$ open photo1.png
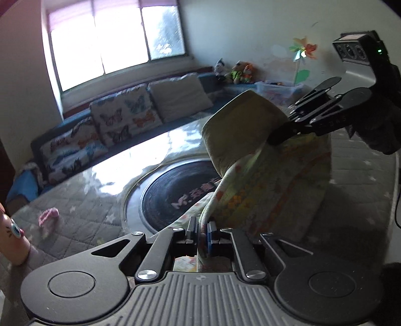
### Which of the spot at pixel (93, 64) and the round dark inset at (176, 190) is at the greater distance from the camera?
spot at pixel (93, 64)

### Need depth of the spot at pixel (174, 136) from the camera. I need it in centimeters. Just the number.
59.9

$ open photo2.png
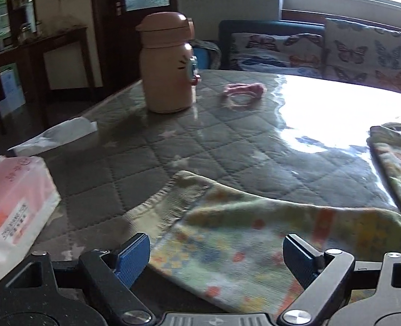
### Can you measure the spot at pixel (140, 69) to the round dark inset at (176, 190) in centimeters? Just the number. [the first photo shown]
255.5

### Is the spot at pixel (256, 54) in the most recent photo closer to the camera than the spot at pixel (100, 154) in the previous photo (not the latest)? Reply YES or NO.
NO

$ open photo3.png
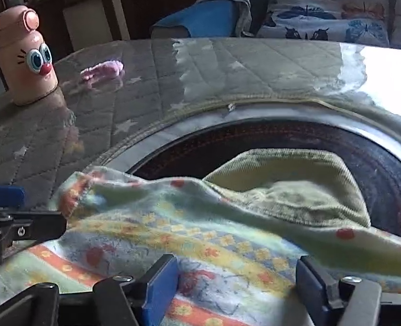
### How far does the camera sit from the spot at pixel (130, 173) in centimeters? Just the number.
29.1

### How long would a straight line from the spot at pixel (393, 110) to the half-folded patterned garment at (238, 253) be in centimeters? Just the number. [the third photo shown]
22.2

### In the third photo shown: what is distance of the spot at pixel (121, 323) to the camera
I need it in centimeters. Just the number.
7.1

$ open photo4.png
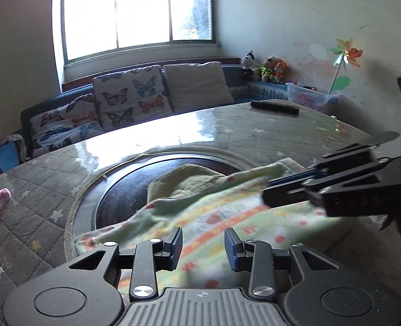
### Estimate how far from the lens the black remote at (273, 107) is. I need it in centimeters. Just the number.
62.6

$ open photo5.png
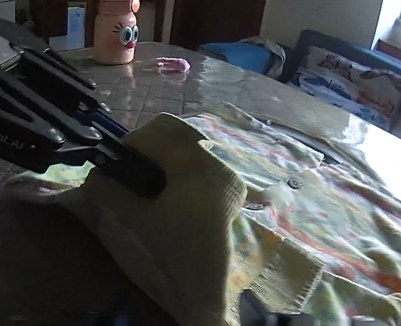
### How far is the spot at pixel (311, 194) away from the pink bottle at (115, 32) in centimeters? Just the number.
47.7

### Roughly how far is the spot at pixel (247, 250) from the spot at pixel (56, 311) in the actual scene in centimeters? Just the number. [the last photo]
13.1

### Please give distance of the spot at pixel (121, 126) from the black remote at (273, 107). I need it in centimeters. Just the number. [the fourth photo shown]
128.7

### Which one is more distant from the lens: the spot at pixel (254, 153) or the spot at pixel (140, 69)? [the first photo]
spot at pixel (140, 69)

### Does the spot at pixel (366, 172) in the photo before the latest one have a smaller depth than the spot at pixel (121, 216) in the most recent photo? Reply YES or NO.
YES

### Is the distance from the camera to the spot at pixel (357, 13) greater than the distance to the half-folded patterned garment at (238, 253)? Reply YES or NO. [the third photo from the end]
YES

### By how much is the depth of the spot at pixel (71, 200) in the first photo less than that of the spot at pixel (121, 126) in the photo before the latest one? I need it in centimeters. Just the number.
117.5

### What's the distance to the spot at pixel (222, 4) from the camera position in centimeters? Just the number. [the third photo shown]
155.8

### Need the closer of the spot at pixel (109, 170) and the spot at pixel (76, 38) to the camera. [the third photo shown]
spot at pixel (109, 170)

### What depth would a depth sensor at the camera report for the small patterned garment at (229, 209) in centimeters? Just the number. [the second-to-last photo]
21.0

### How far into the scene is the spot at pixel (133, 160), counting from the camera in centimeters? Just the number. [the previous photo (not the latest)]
37.2

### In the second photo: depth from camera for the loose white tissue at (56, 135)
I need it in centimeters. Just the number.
37.6

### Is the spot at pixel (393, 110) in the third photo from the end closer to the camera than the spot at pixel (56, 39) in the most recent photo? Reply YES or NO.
YES

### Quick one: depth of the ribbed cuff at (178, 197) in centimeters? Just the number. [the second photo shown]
23.8

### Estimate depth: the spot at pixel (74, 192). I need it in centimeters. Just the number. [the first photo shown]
41.6

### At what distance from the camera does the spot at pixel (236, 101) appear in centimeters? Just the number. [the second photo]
44.4

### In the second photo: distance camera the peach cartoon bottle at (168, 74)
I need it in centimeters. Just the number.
38.7

